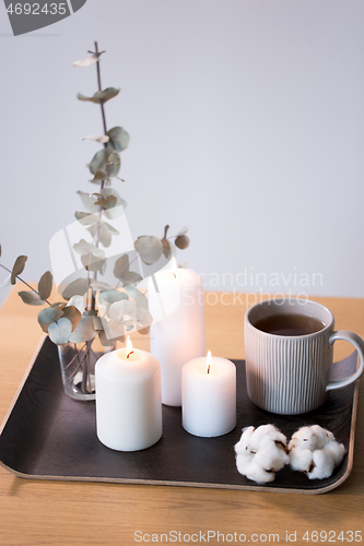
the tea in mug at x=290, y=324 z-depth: 899 millimeters
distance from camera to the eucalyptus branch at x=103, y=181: 854 millimeters
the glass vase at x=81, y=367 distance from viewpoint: 916 millimeters
